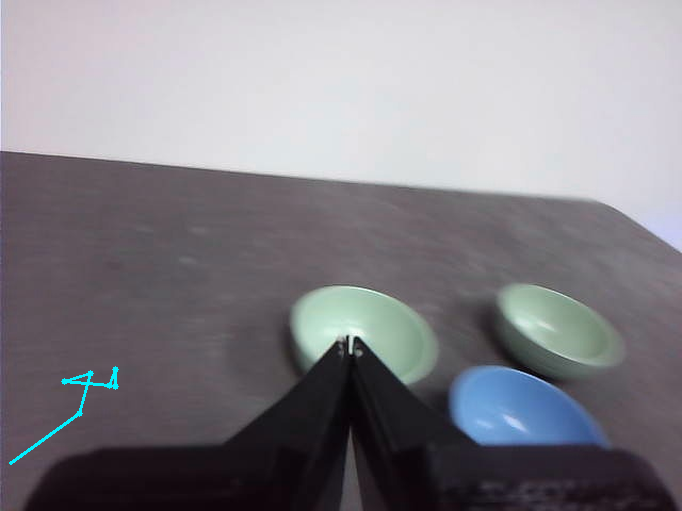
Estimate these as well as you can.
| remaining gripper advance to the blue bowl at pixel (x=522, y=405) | 28.2 centimetres |
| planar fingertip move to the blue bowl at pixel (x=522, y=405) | Right by 17.1 centimetres, down by 23.3 centimetres |
